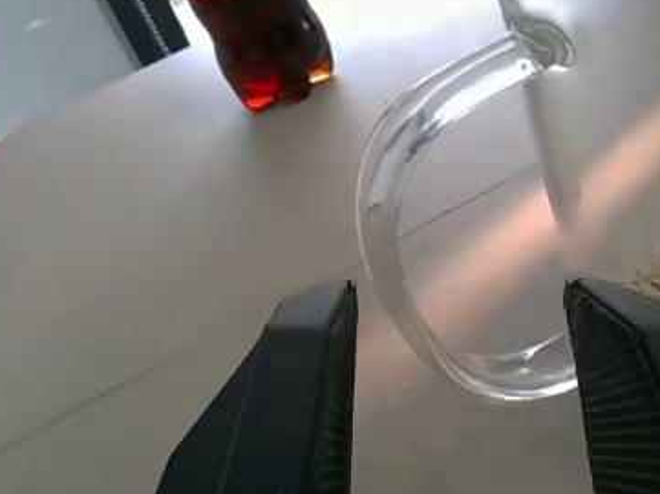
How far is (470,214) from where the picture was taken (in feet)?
0.79

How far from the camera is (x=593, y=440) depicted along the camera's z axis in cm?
8.6

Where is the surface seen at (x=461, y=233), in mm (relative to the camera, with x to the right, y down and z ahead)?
(43, -4, 235)

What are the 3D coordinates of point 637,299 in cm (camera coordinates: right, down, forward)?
(3.7, 0.7, 8.5)

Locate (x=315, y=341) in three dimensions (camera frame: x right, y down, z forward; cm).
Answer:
(-0.1, 1.0, 7.6)

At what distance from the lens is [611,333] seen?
7.9cm

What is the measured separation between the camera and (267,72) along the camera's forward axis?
0.39 meters

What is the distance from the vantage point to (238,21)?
0.38 meters

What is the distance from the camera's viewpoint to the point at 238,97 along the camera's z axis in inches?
16.20

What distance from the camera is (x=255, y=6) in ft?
1.23

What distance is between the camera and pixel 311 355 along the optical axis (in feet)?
0.24

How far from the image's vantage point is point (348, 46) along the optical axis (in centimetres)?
44.9
